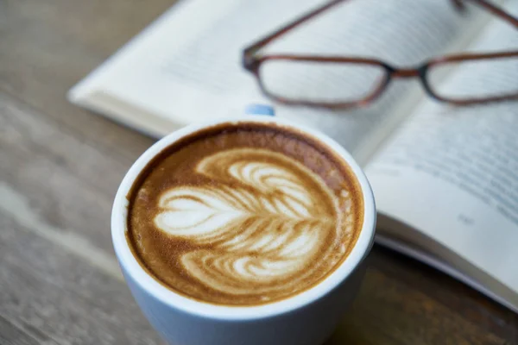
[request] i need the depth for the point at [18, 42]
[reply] 40.3 centimetres
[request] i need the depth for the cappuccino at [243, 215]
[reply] 26.8 centimetres
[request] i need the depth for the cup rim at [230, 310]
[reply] 23.5 centimetres
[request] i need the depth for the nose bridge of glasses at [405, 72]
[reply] 36.6 centimetres
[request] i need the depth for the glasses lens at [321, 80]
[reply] 37.4 centimetres
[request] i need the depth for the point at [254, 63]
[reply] 36.8 centimetres
